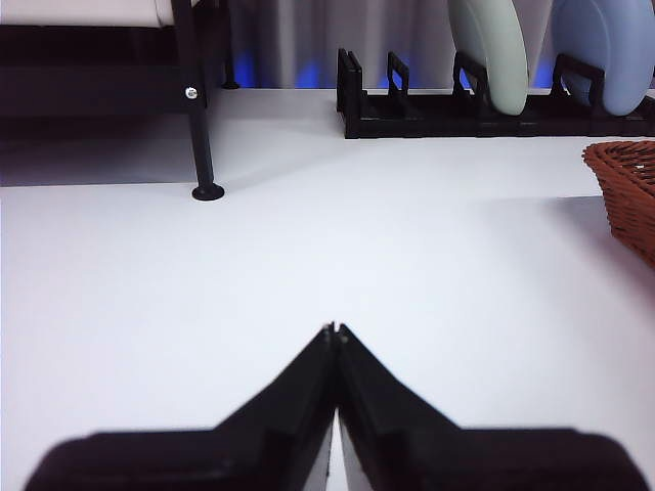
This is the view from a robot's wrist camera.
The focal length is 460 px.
**Question:** what depth is pixel [395, 87] at
**Answer:** It's about 61.4cm away.

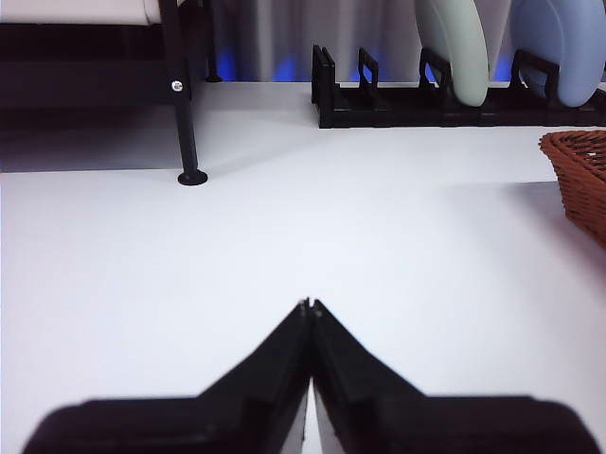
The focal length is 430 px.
**Question:** what depth is pixel [513, 129] at
**Answer:** It's about 57.4cm away.

